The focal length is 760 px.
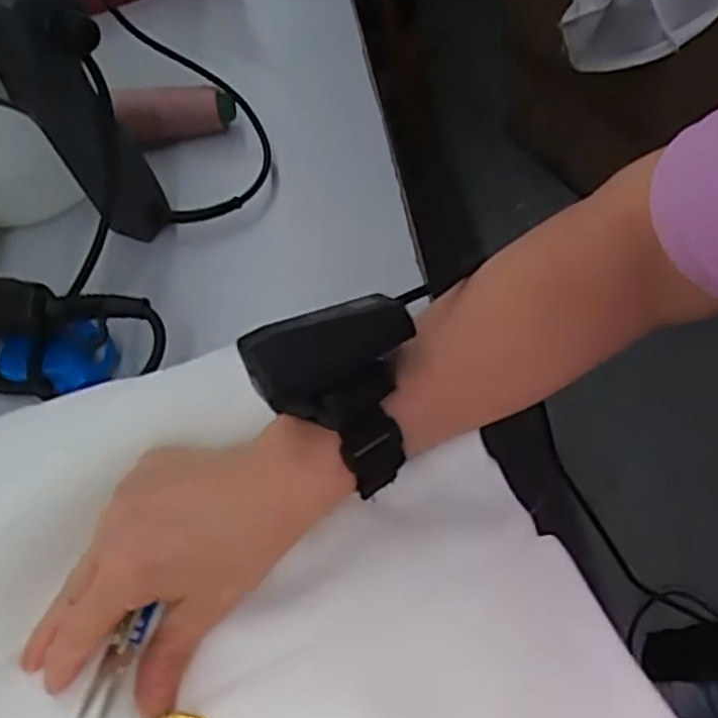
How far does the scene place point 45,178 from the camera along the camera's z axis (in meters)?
0.554

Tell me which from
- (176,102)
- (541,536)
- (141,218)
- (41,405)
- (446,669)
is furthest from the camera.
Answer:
(176,102)

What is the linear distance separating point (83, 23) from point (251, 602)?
1.093ft

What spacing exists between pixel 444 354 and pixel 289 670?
15.3cm

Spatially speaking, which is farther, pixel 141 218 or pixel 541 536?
pixel 141 218

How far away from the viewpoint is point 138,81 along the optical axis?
62.2 centimetres

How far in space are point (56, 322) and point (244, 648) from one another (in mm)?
225

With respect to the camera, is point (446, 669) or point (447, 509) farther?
point (447, 509)

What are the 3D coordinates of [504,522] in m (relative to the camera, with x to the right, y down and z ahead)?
(0.072, 0.081, 0.378)

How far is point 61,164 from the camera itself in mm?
542

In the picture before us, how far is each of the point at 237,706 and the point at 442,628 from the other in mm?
93

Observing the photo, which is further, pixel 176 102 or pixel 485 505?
pixel 176 102

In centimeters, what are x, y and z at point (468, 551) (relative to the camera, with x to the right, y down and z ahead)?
(5.3, 9.3, 37.1)

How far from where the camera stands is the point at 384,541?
1.225 ft

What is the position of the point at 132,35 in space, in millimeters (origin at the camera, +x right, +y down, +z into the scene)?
(-173, -248, 580)

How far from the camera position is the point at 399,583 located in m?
0.361

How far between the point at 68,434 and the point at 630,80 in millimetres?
1389

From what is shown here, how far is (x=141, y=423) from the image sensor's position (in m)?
0.398

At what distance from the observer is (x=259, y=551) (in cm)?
33.6

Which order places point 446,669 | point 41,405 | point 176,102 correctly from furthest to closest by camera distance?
1. point 176,102
2. point 41,405
3. point 446,669

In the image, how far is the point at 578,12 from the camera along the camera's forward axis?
142.5 cm

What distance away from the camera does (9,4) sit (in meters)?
0.412

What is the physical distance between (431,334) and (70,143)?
30.6cm
